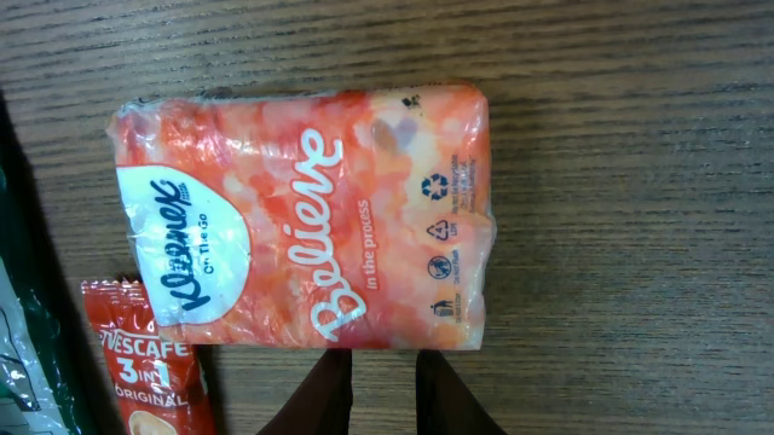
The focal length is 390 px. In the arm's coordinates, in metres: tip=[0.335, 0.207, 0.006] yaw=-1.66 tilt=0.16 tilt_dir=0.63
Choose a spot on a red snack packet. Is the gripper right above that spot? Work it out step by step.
Red snack packet: at (160, 388)
Spot straight below the gripper: (389, 321)
Gap right in the picture ≈ -0.068 m
Gap up in the picture ≈ -0.022 m
Picture right, in the arm's axes = (cos(yaw), sin(yaw)) = (cos(-1.66), sin(-1.66)) = (-0.089, -0.996)
Picture up, in the arm's axes = (-sin(yaw), cos(yaw)) = (0.996, -0.089)
Move = gap right × picture right + gap up × picture up = -0.068 × (-0.089, -0.996) + (-0.022) × (0.996, -0.089) = (-0.016, 0.070) m
Target = tip + move = (0.335, 0.207) + (-0.016, 0.070) = (0.319, 0.277) m
Distance to move = √((-0.016)² + 0.070²) = 0.072 m
Lined up (within 0.02 m)? 0.072 ≥ 0.02, so no
